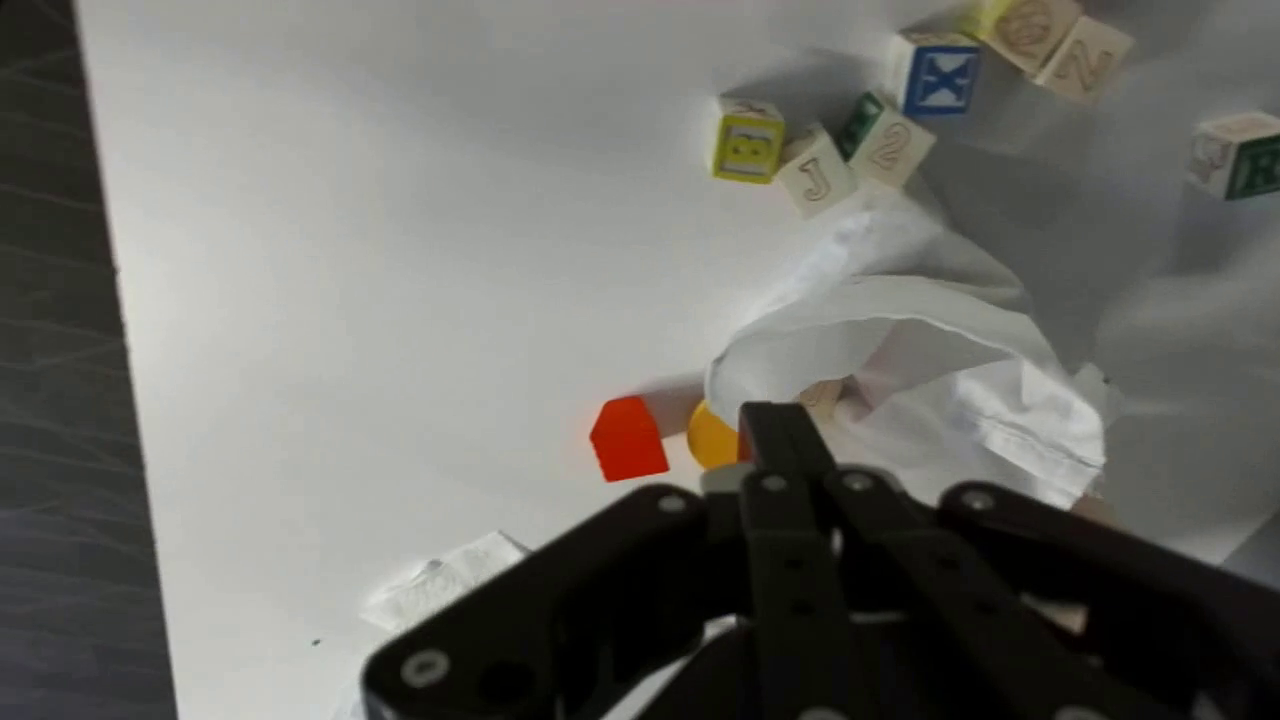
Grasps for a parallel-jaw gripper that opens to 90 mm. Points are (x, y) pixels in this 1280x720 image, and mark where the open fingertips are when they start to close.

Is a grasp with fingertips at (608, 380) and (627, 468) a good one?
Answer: Yes

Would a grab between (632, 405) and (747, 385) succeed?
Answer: No

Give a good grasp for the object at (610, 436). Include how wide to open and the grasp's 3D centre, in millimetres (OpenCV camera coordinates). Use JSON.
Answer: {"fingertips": [[582, 432], [676, 415]], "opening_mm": 61, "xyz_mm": [-10, 38, 463]}

